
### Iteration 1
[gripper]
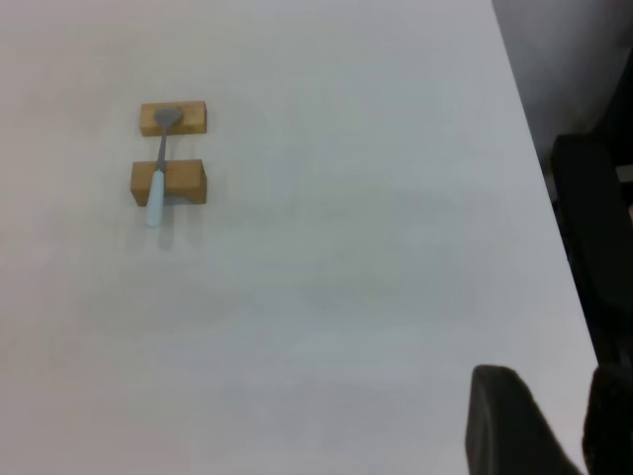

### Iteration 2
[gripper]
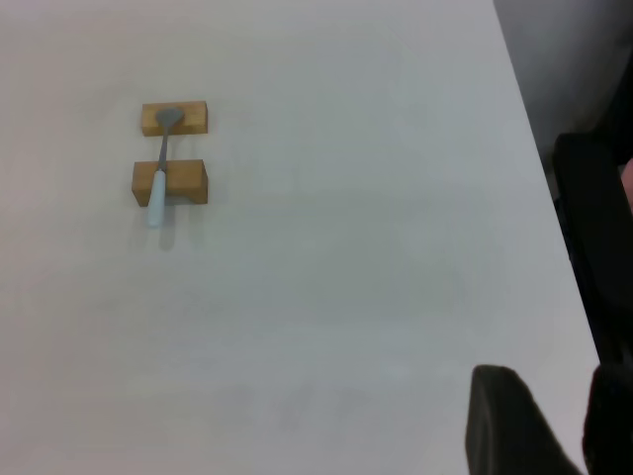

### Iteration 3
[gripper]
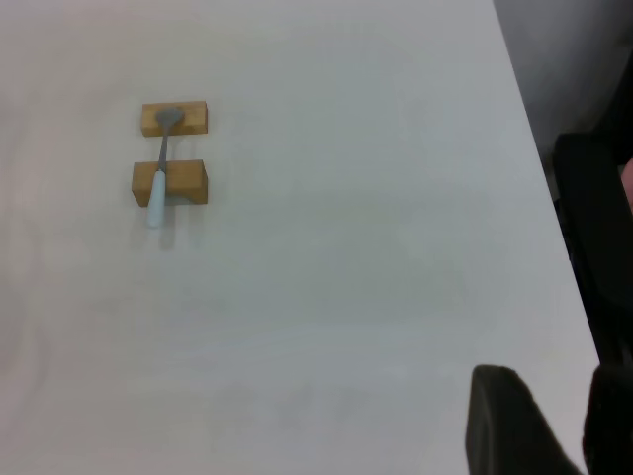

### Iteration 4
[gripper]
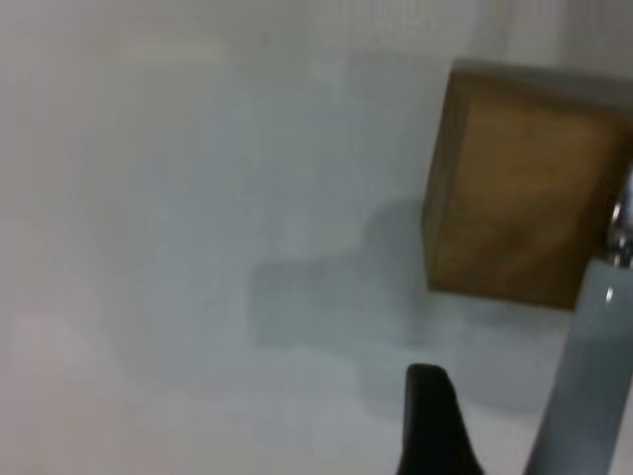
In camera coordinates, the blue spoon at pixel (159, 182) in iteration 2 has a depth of 50.3 centimetres.
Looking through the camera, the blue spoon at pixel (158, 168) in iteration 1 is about 51.5 centimetres away.
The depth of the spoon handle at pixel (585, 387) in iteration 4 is 10.0 centimetres.
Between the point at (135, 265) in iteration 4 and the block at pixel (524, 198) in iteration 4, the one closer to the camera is the block at pixel (524, 198) in iteration 4.
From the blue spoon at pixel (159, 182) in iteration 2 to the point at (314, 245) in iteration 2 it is 14.1 centimetres.
